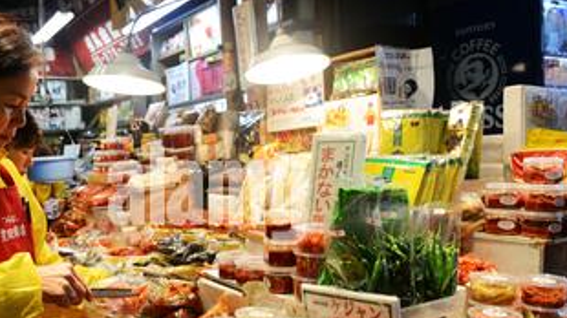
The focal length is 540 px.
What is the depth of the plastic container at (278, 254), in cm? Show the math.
Edges: (264, 254), (295, 254)
Real size ~ 13.4 cm
Apparent size = 295 - 264 = 31 px
Distance = focal length * real size / apparent size = 540 * 13.4 / 31 = 233.4 cm
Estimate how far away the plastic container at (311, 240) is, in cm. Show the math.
Edges: (296, 238), (327, 238)
Real size ~ 13.1 cm
Apparent size = 327 - 296 = 31 px
Distance = focal length * real size / apparent size = 540 * 13.1 / 31 = 228.2 cm
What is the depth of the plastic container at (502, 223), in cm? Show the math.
Edges: (483, 224), (520, 224)
Real size ~ 18.0 cm
Apparent size = 520 - 483 = 37 px
Distance = focal length * real size / apparent size = 540 * 18.0 / 37 = 262.7 cm
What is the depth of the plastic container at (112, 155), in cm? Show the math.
Edges: (93, 156), (130, 156)
Real size ~ 38.1 cm
Apparent size = 130 - 93 = 37 px
Distance = focal length * real size / apparent size = 540 * 38.1 / 37 = 556.1 cm
